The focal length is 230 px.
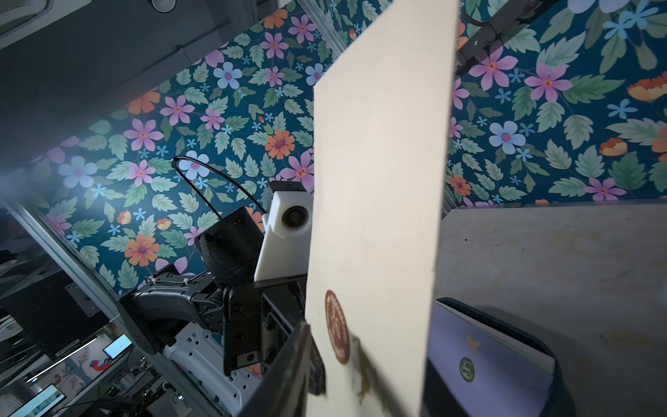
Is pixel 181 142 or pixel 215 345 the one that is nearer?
pixel 215 345

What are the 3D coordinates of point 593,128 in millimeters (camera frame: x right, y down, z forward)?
(460, -128, 428)

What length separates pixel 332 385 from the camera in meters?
0.092

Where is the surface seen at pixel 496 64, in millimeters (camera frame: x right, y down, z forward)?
(321, -271, 489)

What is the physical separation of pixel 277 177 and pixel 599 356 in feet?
2.487

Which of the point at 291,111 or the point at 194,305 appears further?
the point at 291,111

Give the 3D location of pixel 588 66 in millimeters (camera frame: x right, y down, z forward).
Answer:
(404, -211, 383)

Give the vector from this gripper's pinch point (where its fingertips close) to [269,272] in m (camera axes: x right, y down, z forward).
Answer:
(-0.064, 0.005, 0.103)

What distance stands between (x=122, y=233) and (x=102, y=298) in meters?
0.159

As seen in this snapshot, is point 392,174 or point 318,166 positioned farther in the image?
point 318,166

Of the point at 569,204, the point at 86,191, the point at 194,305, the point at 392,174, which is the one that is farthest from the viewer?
the point at 86,191

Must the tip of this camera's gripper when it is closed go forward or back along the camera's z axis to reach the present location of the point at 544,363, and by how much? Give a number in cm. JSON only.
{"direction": "forward", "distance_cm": 16.7}

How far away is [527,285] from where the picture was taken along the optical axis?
435 millimetres

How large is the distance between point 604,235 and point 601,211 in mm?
69

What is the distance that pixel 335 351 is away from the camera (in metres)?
0.092

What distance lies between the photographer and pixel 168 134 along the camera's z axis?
26.92 inches

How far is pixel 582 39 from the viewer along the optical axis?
370 millimetres

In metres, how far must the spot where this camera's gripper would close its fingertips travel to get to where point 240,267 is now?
0.180

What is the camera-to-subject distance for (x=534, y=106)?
48.3 centimetres

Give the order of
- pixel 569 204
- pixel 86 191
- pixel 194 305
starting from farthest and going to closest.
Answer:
pixel 86 191
pixel 569 204
pixel 194 305

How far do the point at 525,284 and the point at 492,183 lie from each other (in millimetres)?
334

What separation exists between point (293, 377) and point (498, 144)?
27.73 inches

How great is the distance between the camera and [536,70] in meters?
0.442

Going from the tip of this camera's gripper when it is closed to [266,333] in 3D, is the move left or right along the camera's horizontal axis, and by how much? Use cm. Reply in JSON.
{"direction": "left", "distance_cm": 5.6}

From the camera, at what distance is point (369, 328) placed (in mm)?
69

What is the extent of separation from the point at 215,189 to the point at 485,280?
2.494 ft

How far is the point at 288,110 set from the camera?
0.770m
